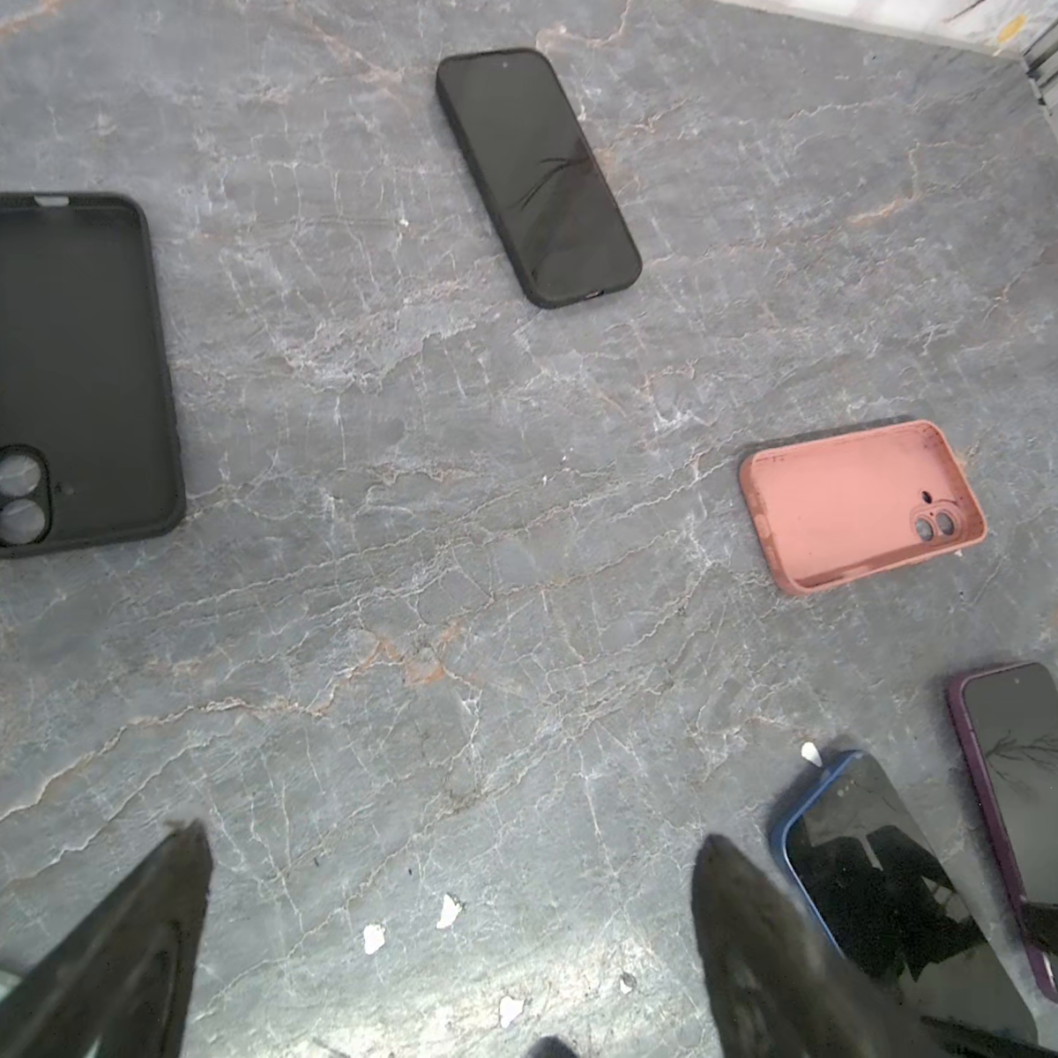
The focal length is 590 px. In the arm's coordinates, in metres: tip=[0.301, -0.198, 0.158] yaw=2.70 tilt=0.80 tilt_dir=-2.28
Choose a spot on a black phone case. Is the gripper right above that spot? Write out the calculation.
Black phone case: pixel (63, 376)
Where the gripper would land: (340, 779)
Error right in the image ≈ -0.120 m
Error up in the image ≈ 0.148 m
Image right, in the arm's axes = (cos(yaw), sin(yaw)) = (cos(2.70), sin(2.70)) = (-0.904, 0.427)
Image up, in the arm's axes = (-sin(yaw), cos(yaw)) = (-0.427, -0.904)
Move = error right × image right + error up × image up = -0.120 × (-0.904, 0.427) + 0.148 × (-0.427, -0.904) = (0.045, -0.185) m
New position = tip + move = (0.301, -0.198) + (0.045, -0.185) = (0.346, -0.383) m
Length of the move = √(0.045² + (-0.185)²) = 0.190 m
Lined up (within 0.02 m)? 0.190 ≥ 0.02, so no
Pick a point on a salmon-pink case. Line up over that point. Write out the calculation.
Salmon-pink case: pixel (862, 504)
Where the gripper would land: (340, 779)
Error right in the image ≈ 0.287 m
Error up in the image ≈ 0.128 m
Image right, in the arm's axes = (cos(yaw), sin(yaw)) = (cos(2.70), sin(2.70)) = (-0.904, 0.427)
Image up, in the arm's axes = (-sin(yaw), cos(yaw)) = (-0.427, -0.904)
Move = error right × image right + error up × image up = 0.287 × (-0.904, 0.427) + 0.128 × (-0.427, -0.904) = (-0.314, 0.007) m
New position = tip + move = (0.301, -0.198) + (-0.314, 0.007) = (-0.013, -0.191) m
Length of the move = √((-0.314)² + 0.007²) = 0.314 m
Lined up before moving (within 0.02 m)? 0.314 ≥ 0.02, so no
